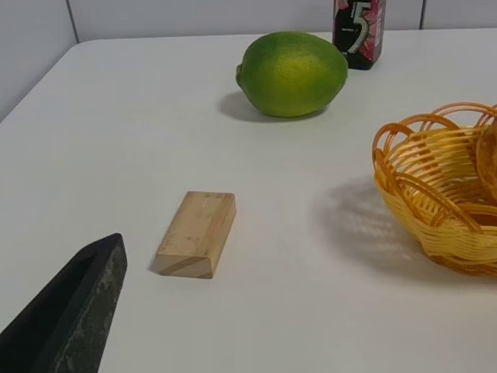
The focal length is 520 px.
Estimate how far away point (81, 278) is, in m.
0.10
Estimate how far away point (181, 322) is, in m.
0.26
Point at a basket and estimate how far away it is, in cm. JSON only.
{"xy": [424, 146], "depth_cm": 29.6}
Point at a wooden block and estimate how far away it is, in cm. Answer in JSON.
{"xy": [188, 253], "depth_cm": 27.3}
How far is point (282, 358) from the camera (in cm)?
23.9
